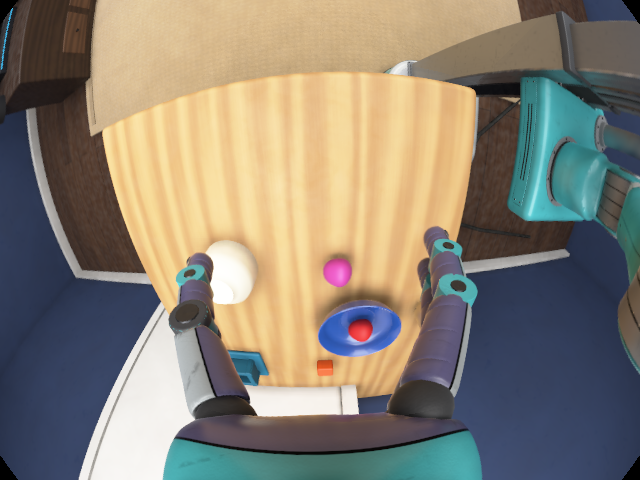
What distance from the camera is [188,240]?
1.311 feet

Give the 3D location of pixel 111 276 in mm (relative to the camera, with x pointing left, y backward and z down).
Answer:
(1788, -1409, 313)

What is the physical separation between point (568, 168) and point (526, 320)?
3.989ft

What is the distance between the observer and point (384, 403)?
0.727 metres

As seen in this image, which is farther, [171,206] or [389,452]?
[171,206]

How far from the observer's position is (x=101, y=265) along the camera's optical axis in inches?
56.43

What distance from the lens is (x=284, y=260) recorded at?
422 mm

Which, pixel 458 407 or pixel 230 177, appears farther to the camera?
pixel 458 407

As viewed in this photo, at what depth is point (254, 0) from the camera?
2.123ft

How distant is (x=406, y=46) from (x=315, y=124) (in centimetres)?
98.0

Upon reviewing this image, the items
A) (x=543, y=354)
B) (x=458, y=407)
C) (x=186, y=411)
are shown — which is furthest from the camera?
(x=543, y=354)

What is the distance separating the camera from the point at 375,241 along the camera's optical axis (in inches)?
15.91

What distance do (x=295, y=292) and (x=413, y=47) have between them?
118.3 centimetres

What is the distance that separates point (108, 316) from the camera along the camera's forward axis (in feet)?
3.532

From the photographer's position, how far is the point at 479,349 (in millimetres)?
859

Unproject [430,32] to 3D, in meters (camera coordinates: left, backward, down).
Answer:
(-0.542, -0.723, -1.019)

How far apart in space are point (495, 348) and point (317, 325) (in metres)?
1.000

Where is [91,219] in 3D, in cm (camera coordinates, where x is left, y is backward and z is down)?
(182.5, -121.0, -16.4)

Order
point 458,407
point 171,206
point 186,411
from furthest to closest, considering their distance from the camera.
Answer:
point 458,407
point 186,411
point 171,206

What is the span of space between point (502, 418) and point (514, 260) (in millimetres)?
1274

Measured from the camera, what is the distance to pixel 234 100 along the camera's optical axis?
0.930 ft

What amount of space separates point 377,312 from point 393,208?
0.237 metres

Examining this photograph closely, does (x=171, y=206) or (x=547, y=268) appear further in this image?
(x=547, y=268)
